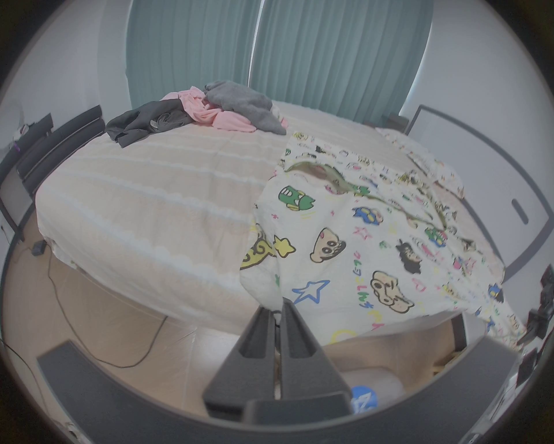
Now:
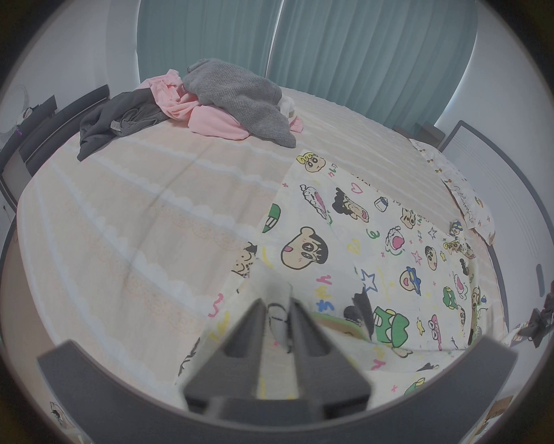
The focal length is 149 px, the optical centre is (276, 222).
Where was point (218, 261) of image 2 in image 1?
[263, 171]
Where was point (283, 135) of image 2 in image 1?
[278, 127]
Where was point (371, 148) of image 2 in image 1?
[338, 134]
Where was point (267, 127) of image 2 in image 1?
[267, 124]
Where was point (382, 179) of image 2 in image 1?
[346, 148]
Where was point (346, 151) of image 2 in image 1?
[319, 136]
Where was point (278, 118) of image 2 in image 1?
[273, 118]
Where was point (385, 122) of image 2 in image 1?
[355, 118]
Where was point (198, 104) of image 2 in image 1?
[221, 110]
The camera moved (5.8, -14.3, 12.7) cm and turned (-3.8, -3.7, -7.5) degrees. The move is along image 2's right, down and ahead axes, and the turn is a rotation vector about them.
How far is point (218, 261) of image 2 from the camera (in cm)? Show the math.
Same point in image 1: (263, 171)
Lens distortion: small
Corrected for the turn = (263, 171) rotated by (3.8, 3.7, 7.5) degrees = (280, 159)
Parallax in y = 159 - 261 = -102 px
Pixels from centre = 159 - 222 = -63 px
Depth = (focal length * move down - pixels from centre * move ahead) / parallax = (149 * (-14.3) - (-63) * 12.7) / (-102) = (-2130.7 - (-800.1)) / (-102) = -1330.6 / (-102) = 13.0 cm
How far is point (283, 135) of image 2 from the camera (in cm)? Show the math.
Same point in image 1: (278, 127)
Lens distortion: too large to triangulate
Depth: about 25.9 cm
